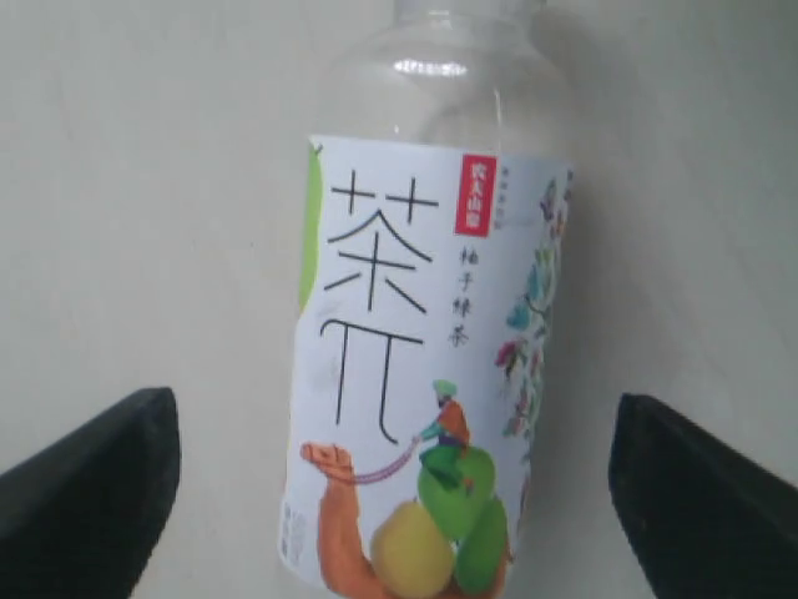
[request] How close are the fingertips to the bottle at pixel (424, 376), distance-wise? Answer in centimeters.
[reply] 2
